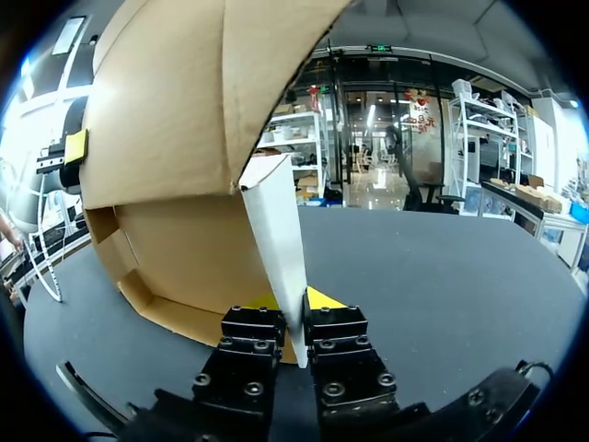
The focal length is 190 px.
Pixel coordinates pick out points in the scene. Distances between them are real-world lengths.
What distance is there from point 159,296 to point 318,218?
0.331 m

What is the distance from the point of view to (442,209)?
1.139 metres

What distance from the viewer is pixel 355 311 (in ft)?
0.262

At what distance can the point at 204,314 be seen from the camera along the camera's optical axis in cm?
14.6

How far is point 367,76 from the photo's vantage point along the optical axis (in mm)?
2611

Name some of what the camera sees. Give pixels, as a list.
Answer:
- box (175,138)

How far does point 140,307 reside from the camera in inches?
5.63

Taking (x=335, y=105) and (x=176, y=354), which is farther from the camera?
(x=335, y=105)

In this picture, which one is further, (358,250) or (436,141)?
(436,141)

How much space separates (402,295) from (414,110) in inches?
124.75

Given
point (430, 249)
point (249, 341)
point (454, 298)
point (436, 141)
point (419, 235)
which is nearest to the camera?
point (249, 341)

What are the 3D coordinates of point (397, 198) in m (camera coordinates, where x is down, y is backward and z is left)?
(-0.402, -3.059, -1.757)

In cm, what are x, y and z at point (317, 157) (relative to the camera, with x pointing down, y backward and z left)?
(-84.2, -247.1, -27.0)

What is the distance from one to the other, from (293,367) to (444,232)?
33.7cm

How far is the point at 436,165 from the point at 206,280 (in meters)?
3.251

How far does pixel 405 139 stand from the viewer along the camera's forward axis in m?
2.488

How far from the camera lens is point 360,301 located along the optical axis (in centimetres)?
17.2

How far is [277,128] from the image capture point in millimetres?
2516
